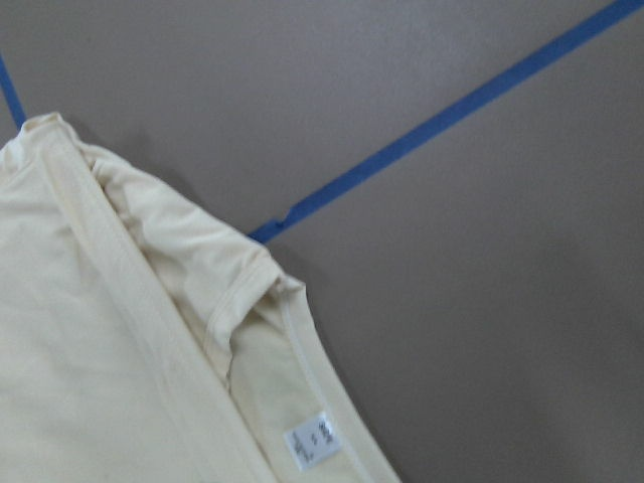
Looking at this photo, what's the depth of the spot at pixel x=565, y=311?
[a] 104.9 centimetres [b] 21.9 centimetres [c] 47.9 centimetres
b
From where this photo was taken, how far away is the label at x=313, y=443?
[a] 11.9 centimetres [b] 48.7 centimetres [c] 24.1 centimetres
c
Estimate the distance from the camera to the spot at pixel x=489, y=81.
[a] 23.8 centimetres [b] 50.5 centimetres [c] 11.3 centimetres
a
